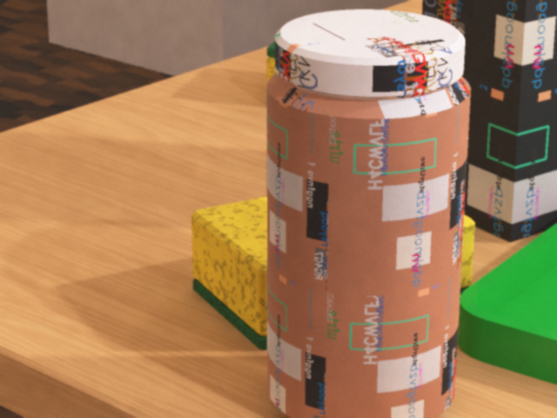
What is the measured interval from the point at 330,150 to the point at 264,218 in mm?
149

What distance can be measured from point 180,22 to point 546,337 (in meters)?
2.998

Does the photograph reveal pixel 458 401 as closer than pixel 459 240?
No

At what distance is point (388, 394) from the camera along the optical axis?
0.550 m

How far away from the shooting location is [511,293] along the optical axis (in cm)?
66.5

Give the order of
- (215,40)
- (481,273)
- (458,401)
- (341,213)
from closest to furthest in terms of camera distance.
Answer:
1. (341,213)
2. (458,401)
3. (481,273)
4. (215,40)

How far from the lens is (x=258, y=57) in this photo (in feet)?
3.375

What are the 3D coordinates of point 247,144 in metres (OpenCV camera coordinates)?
(-0.018, -0.037, 0.865)

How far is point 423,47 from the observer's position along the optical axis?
1.697 feet

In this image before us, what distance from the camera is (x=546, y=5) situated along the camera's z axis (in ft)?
2.287

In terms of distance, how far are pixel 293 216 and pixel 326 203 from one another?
1.7 centimetres

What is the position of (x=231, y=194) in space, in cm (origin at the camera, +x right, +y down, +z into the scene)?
(-2.5, -0.8, 79.4)

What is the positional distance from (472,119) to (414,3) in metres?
0.447

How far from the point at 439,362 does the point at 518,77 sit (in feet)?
0.640

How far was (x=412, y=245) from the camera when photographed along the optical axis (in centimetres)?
53.0

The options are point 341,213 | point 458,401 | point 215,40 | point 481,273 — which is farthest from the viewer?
point 215,40

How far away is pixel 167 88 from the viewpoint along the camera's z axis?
0.965m

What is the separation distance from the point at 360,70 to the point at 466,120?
0.052 meters

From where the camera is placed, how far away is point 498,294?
25.73 inches

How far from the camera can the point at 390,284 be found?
20.98 inches

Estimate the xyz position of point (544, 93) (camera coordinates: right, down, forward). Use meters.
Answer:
(0.127, -0.055, 0.715)
